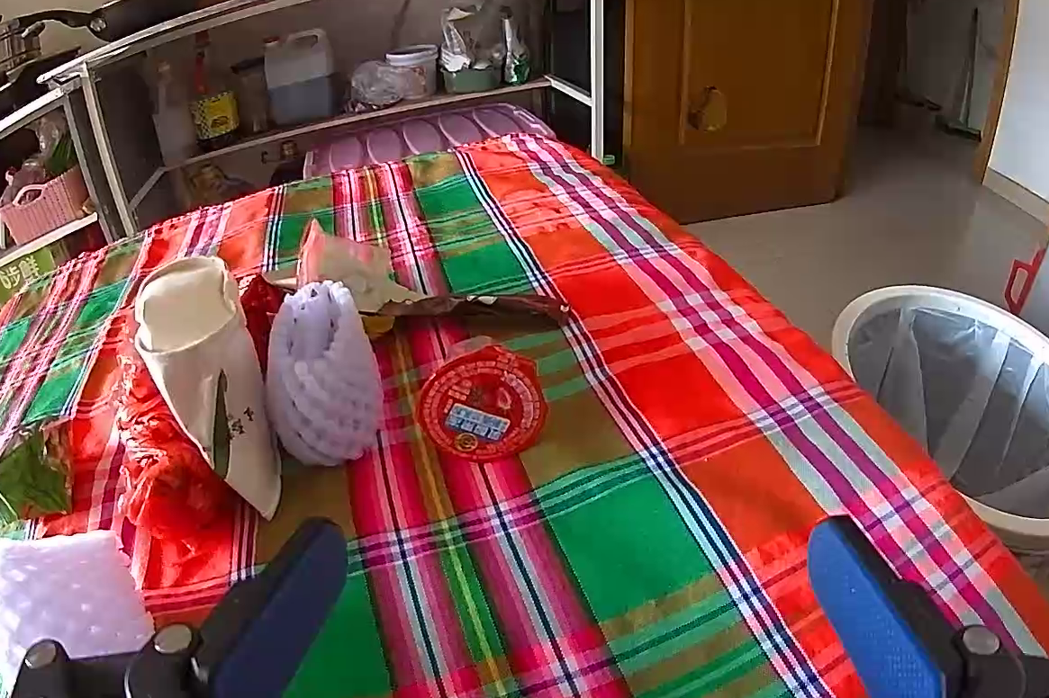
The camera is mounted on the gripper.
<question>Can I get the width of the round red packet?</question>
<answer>4.5 cm.</answer>
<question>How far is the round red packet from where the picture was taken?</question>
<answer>19.4 cm.</answer>
